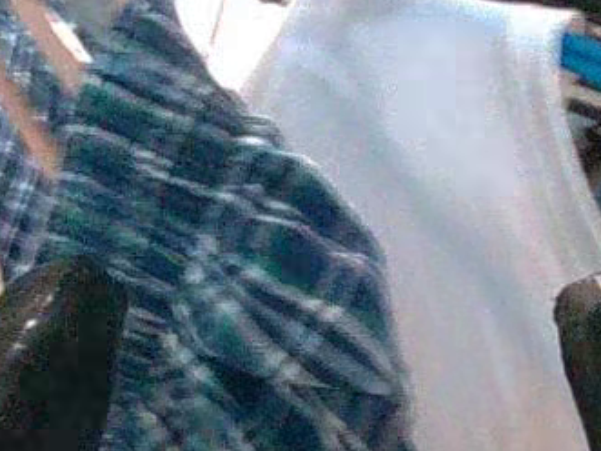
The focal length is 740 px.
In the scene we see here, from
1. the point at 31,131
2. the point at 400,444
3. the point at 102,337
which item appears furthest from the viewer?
the point at 31,131

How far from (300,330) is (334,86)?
139 mm

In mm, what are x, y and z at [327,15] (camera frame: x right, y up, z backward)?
(10, 76, -273)

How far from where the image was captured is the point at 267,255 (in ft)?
0.513

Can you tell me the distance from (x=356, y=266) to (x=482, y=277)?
0.287 feet

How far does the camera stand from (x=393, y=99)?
260mm

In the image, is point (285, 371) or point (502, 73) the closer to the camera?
point (285, 371)

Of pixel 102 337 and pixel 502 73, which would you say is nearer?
pixel 102 337

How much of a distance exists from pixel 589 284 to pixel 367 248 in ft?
0.212

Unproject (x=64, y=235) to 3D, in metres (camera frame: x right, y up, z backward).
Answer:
(-0.055, -0.002, -0.171)

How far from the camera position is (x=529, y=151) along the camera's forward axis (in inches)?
8.87

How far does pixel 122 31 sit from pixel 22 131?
69 mm

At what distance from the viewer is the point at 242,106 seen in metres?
0.166

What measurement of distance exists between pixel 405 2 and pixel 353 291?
136mm

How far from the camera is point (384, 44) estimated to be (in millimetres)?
262

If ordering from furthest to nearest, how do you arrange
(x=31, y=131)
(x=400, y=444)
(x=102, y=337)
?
(x=31, y=131), (x=400, y=444), (x=102, y=337)

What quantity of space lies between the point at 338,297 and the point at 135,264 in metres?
0.048

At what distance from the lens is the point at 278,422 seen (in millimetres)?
159

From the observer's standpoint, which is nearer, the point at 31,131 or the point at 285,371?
the point at 285,371

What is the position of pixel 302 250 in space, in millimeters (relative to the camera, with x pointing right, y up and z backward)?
(0, -5, -157)

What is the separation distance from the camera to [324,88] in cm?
27.4

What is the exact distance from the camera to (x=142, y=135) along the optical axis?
164 mm

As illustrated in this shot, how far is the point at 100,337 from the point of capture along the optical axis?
89 millimetres
